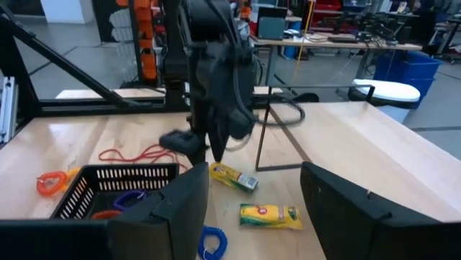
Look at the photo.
<question>How much does the yellow packet at x=264, y=216 measure along its longest side, in millimetres? No need to be exact.</question>
<answer>94 mm.</answer>
<question>Distance from camera: which is greater, the yellow pack at x=223, y=173 or the yellow packet at x=264, y=216?</question>
<answer>The yellow pack.</answer>
